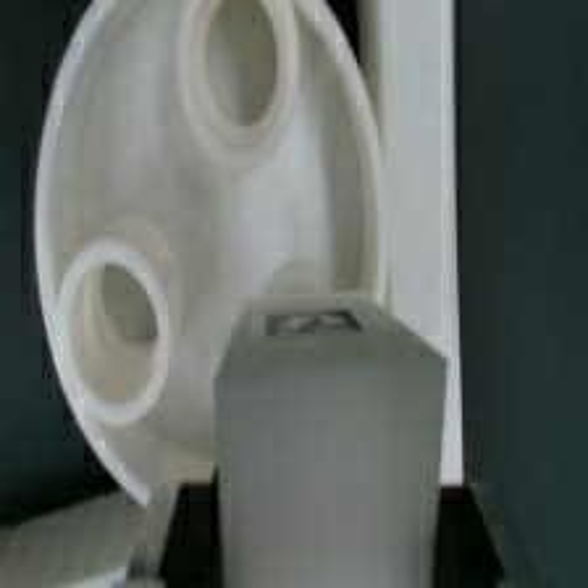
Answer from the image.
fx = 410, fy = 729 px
Where in the image do you see a socket, and how far from the camera (in mm)?
Answer: <111, 321>, 144 millimeters
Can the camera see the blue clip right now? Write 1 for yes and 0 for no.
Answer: 0
